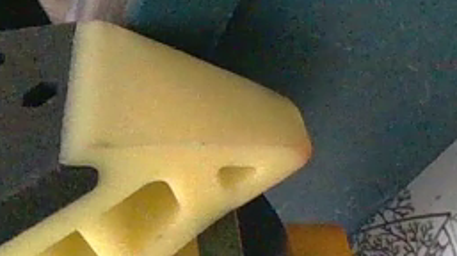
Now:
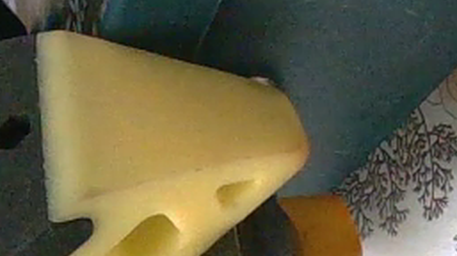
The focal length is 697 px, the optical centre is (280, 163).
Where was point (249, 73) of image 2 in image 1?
moved
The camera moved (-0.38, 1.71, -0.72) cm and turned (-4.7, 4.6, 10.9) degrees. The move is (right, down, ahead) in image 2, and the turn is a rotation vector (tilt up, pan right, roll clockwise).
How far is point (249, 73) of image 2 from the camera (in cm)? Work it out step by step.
In image 1: it moved, so can't triangulate
Depth ≈ 11.8 cm
